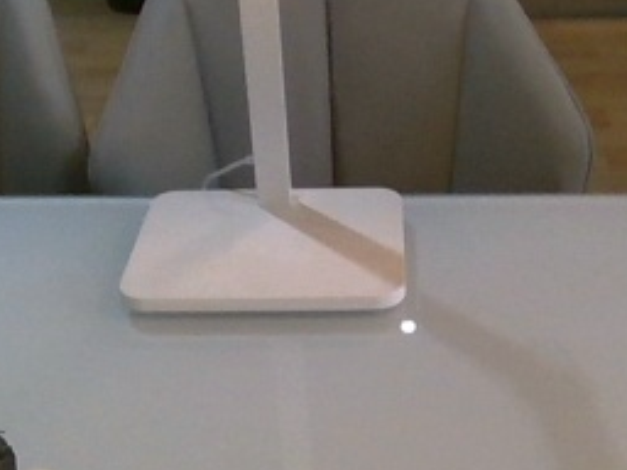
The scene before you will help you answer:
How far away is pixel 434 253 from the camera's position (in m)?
0.813

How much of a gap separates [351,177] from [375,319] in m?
0.421

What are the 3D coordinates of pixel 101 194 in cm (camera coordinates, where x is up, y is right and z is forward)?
(4.0, -21.4, 99.4)

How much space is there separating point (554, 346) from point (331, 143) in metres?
0.501

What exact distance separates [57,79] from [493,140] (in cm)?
46.3

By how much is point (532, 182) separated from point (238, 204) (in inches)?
13.13

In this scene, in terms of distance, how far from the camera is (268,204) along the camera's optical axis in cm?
84.8

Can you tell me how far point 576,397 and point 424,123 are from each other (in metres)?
0.502

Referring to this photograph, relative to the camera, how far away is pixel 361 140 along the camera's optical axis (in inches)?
44.20

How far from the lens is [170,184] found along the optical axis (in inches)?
39.90

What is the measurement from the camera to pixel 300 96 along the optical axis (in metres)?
1.116

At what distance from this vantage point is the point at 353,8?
3.564ft

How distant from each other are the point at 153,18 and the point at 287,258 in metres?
0.396

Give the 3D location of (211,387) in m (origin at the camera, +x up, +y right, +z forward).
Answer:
(-0.106, -0.070, 0.677)

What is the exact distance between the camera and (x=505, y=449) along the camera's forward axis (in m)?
0.615

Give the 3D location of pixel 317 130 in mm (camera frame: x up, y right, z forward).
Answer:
(120, 5, 1133)

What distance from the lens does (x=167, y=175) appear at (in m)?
1.012

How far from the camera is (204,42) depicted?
41.87 inches
